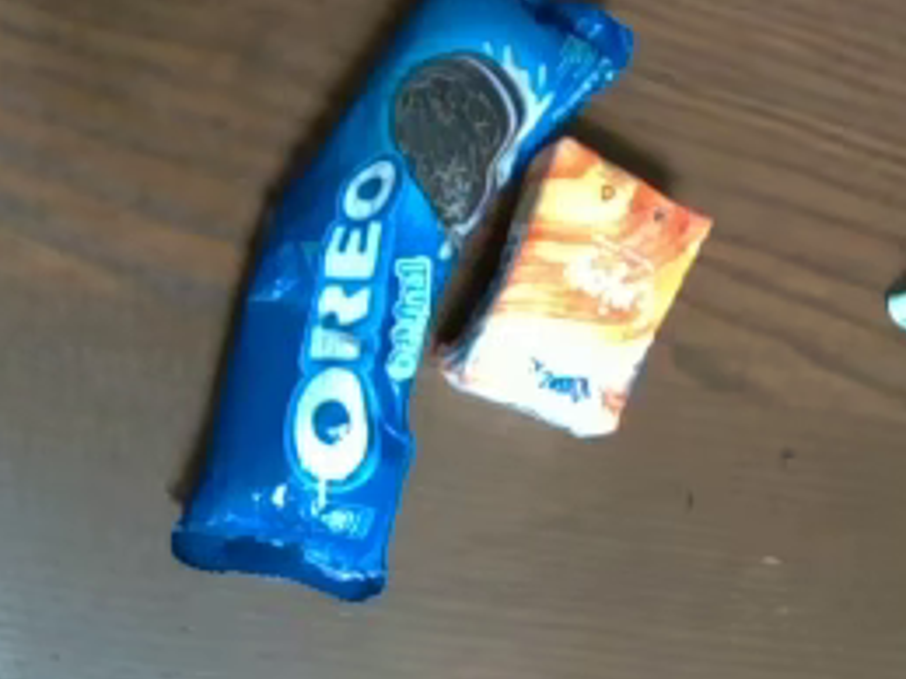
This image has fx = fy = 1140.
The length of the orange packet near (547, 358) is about 7.0 centimeters.
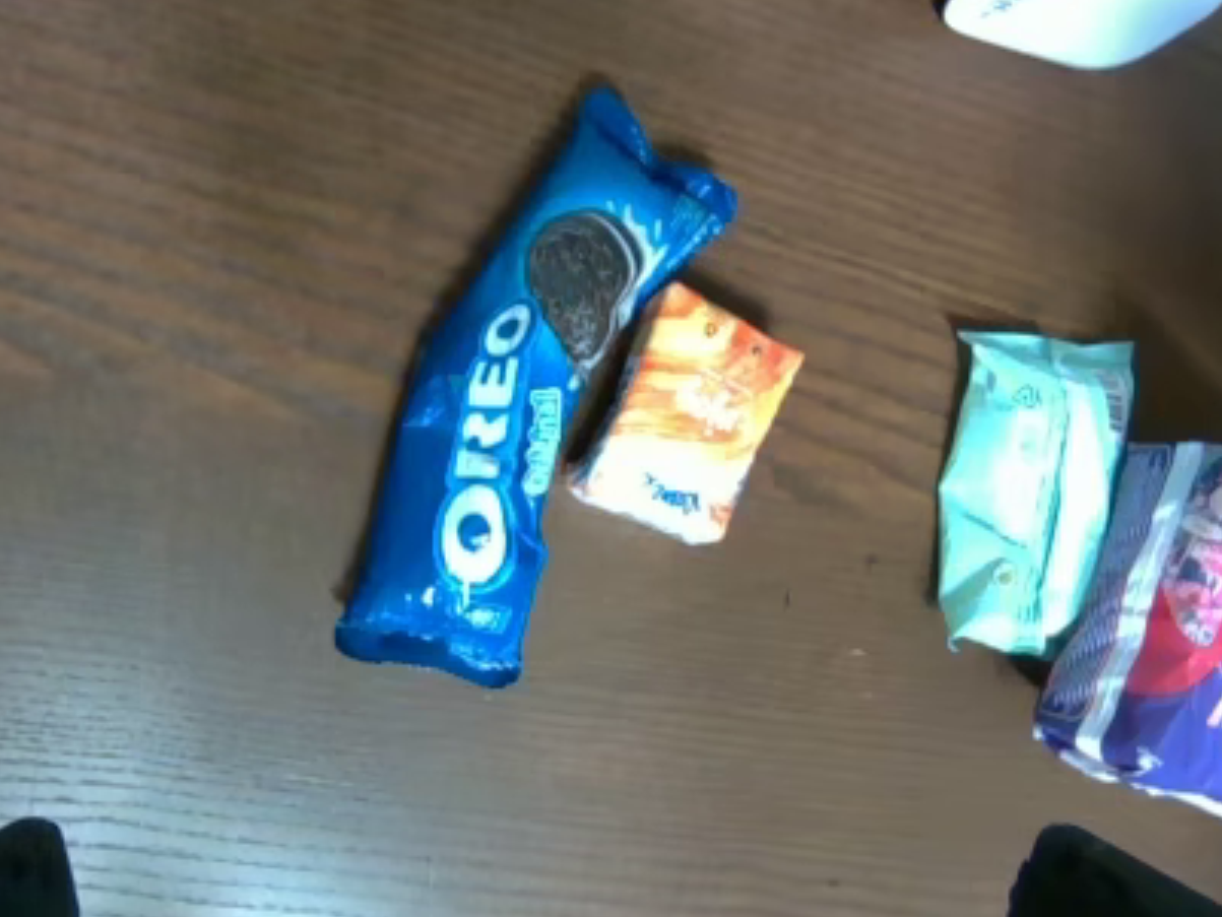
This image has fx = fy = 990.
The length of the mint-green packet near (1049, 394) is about 12.0 centimeters.
